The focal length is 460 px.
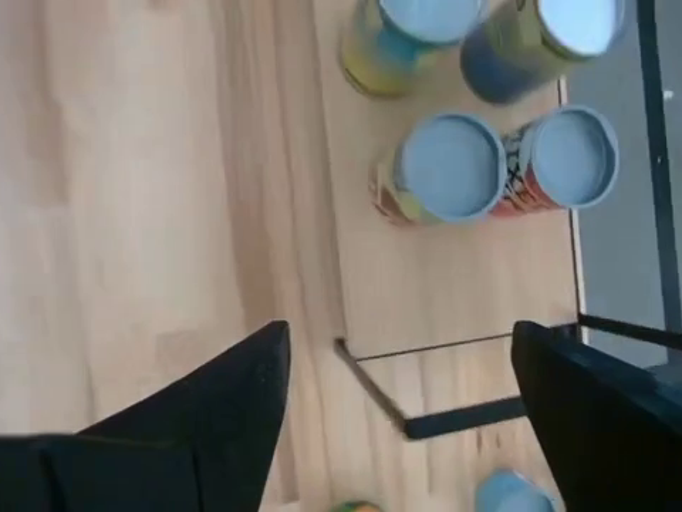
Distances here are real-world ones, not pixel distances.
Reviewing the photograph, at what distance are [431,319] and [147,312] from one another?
0.21 metres

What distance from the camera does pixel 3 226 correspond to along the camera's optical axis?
0.33m

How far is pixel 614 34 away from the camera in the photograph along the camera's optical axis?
10.64 inches

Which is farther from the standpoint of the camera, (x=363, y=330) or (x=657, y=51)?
(x=657, y=51)

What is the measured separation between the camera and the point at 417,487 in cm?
39.8

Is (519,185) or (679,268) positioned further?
(679,268)

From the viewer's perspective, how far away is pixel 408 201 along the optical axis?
11.16 inches

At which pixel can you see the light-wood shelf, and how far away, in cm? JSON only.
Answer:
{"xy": [461, 290], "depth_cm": 35.4}

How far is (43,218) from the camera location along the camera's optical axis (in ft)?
1.11

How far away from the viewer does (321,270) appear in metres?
0.38

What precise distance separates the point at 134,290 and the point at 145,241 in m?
0.04

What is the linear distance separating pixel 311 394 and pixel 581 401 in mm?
321

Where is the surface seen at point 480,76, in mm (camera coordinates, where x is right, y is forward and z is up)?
(104, 336, 133)

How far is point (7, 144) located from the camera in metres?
0.33

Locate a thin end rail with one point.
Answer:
(483,413)

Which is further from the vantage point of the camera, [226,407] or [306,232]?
[306,232]

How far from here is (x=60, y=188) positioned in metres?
0.34

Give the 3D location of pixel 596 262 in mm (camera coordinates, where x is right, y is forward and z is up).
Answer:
(793, 1388, -20)

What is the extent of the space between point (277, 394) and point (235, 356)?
0.01 m
